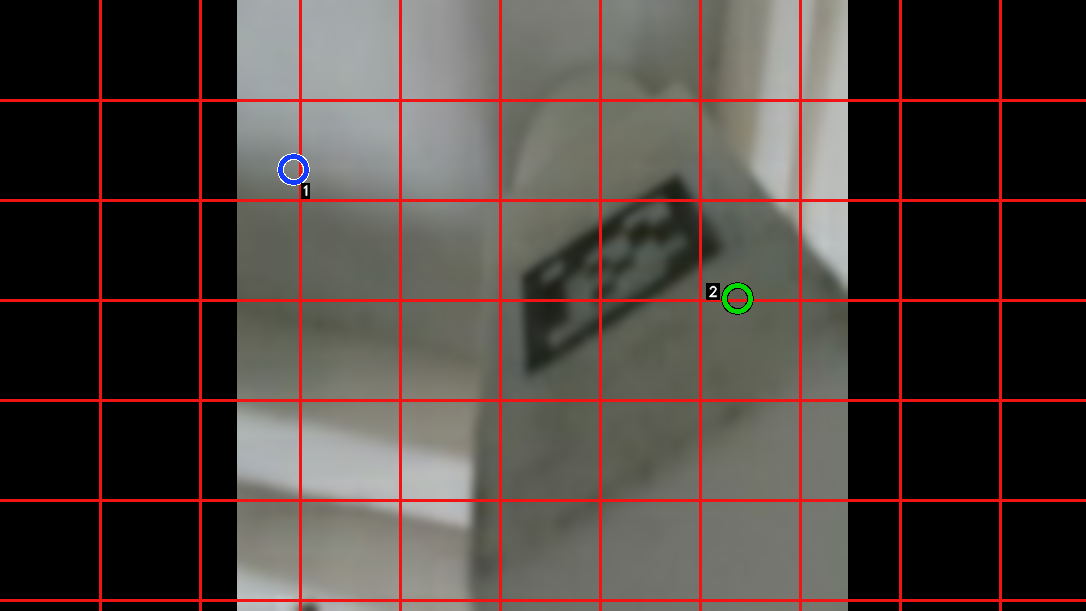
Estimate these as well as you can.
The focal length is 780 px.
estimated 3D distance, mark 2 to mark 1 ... 93 millimeters
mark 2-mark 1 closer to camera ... Mark 2
